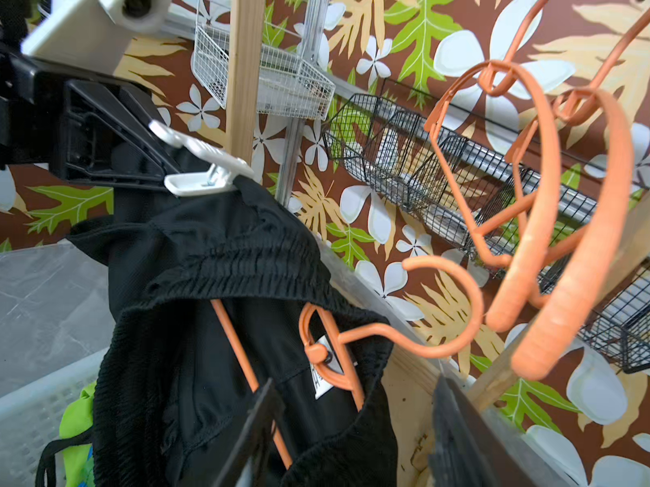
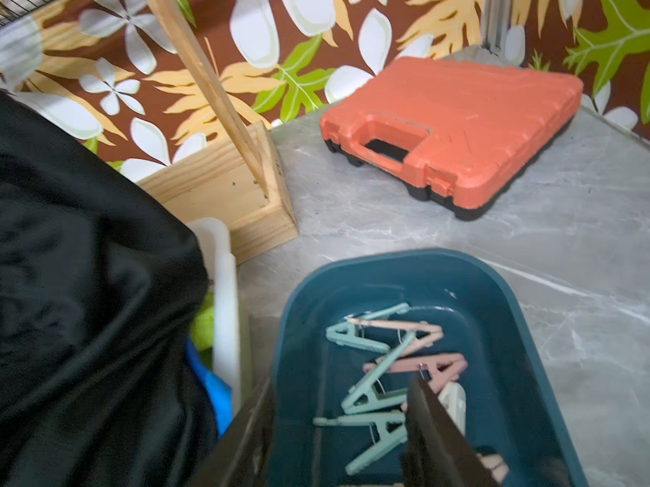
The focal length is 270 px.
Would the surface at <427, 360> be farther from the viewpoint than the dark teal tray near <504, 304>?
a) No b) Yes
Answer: b
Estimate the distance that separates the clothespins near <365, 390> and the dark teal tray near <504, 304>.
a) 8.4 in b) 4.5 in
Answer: b
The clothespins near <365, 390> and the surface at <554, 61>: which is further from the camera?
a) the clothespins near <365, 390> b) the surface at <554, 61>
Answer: b
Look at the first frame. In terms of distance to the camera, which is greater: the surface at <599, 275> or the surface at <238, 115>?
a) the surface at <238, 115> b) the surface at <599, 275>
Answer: a
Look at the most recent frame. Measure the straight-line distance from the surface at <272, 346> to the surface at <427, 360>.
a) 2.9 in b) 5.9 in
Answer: b
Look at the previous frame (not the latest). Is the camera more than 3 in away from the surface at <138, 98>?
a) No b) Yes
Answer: b
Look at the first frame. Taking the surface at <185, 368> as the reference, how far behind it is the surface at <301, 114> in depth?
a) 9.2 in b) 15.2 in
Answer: b
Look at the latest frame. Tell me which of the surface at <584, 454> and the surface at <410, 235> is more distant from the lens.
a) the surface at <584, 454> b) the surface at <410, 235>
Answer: b
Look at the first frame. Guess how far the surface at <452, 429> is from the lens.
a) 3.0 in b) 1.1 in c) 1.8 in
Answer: a
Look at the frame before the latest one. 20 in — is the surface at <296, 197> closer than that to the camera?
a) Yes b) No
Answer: b
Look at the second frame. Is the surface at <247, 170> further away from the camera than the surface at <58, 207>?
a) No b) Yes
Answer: b
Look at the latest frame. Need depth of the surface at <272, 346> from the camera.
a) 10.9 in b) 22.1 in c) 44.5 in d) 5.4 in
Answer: a
